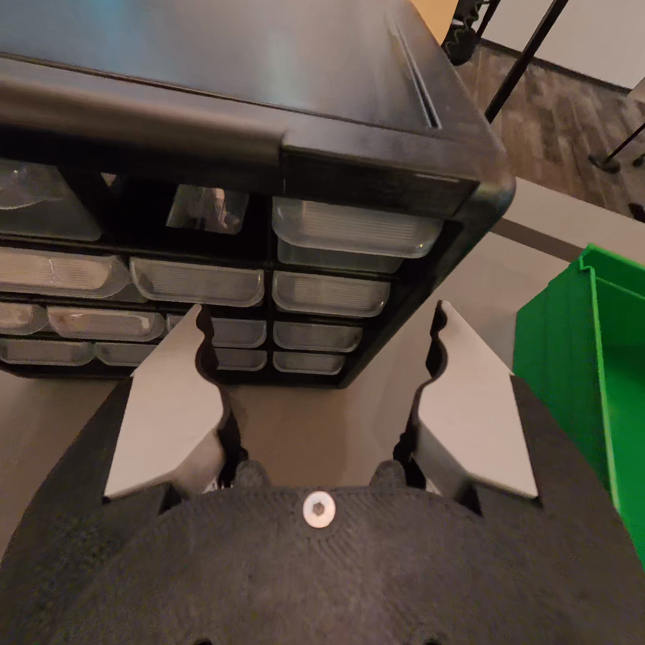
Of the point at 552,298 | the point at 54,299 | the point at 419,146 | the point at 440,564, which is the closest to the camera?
the point at 440,564

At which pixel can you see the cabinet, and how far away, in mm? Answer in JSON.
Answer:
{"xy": [349, 87], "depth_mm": 80}

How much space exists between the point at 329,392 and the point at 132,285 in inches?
7.04

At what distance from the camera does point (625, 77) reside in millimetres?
2954

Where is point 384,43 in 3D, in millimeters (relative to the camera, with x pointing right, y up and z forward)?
(23, 103, 100)

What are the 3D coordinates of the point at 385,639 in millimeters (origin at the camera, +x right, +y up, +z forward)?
(8, -43, 36)

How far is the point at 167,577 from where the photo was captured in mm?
41

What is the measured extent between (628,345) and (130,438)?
0.476 m

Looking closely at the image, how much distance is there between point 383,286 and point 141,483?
10.7 centimetres

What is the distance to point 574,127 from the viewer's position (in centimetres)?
243.0

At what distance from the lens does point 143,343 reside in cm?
17.7

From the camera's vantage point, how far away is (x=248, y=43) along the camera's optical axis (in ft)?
0.269

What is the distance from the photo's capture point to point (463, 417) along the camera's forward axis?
0.071 metres

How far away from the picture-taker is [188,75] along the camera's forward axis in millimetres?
69

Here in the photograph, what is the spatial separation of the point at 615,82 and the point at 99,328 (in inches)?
203.08

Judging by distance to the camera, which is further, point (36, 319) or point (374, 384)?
point (374, 384)

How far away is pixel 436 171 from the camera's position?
0.068 metres

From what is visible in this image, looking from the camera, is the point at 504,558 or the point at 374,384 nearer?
the point at 504,558
